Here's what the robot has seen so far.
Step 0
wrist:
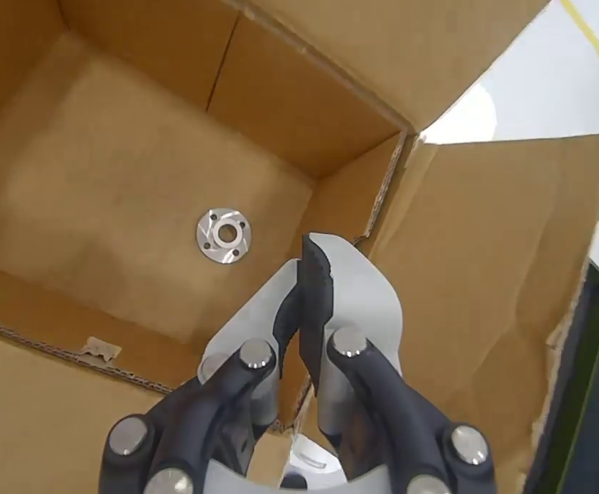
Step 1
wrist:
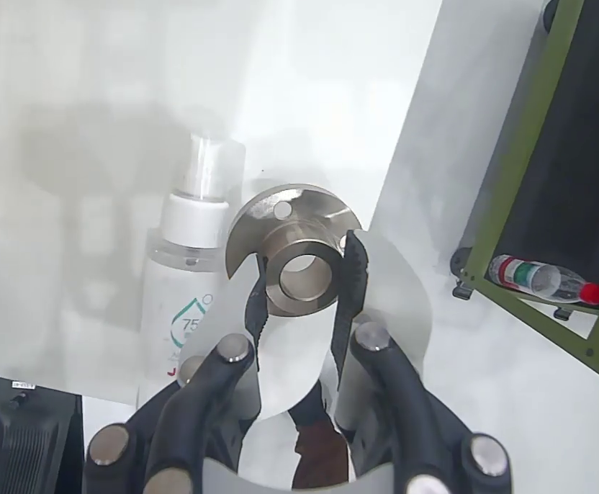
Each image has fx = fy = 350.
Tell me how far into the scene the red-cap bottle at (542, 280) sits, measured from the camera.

600 millimeters

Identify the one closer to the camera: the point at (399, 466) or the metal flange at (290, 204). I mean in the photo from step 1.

The point at (399, 466)

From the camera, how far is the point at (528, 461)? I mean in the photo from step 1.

1001 millimeters

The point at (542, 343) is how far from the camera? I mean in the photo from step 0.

147 millimeters

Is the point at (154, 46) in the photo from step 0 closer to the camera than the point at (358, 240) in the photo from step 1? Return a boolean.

False

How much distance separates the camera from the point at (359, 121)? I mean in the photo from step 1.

163 millimeters

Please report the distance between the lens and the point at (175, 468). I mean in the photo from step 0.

59 millimeters

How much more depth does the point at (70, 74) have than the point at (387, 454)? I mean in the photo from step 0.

243 millimeters

